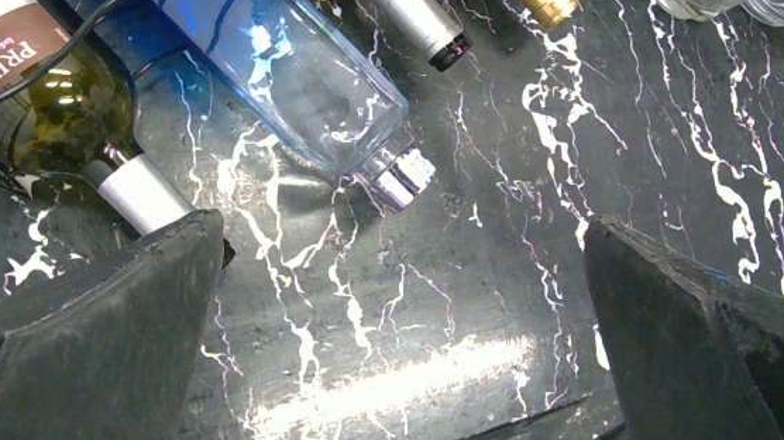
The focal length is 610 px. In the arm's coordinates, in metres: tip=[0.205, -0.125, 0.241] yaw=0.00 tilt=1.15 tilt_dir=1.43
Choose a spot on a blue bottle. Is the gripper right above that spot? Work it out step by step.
Blue bottle: at (323, 99)
Going straight down, the gripper lands at: (283, 275)
Gap right in the image ≈ 0.005 m
Gap up in the image ≈ 0.082 m
Image right, in the arm's axes = (cos(yaw), sin(yaw)) = (cos(0.00), sin(0.00)) = (1.000, 0.000)
Image up, in the arm's axes = (-sin(yaw), cos(yaw)) = (0.000, 1.000)
Move = gap right × image right + gap up × image up = 0.005 × (1.000, 0.000) + 0.082 × (0.000, 1.000) = (0.005, 0.082) m
Goal = tip + move = (0.205, -0.125) + (0.005, 0.082) = (0.210, -0.043) m
Length of the move = √(0.005² + 0.082²) = 0.082 m
Lined up (within 0.02 m)? 0.082 ≥ 0.02, so no
